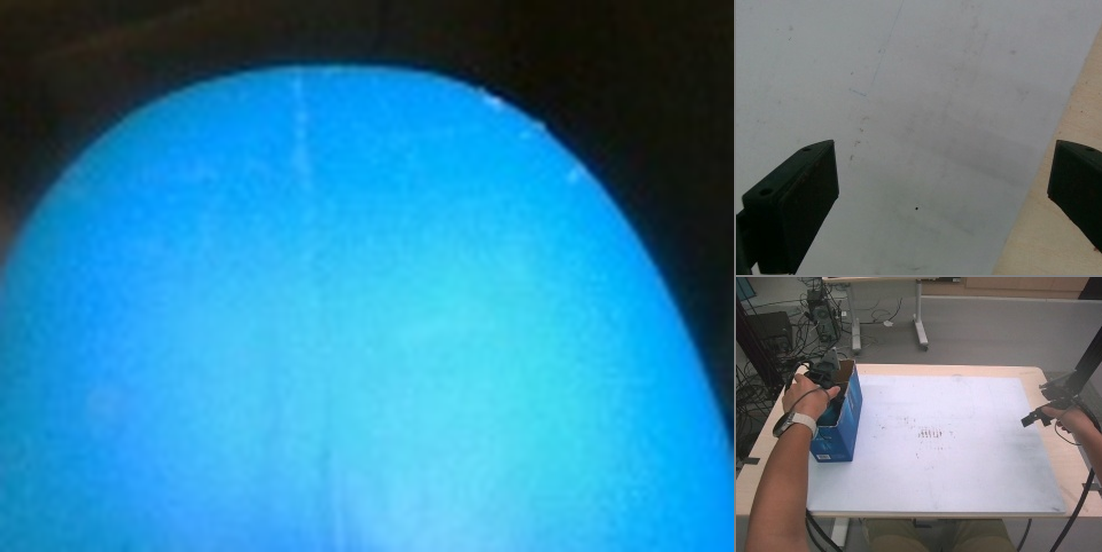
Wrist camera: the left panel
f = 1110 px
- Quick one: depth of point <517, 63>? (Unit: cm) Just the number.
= 21.1
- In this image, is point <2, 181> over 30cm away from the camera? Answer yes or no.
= no
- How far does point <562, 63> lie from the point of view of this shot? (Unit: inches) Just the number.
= 7.3
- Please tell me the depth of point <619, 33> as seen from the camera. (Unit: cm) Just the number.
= 15.3
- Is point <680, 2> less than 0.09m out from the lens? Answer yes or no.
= no
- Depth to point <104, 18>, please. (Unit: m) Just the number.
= 0.194
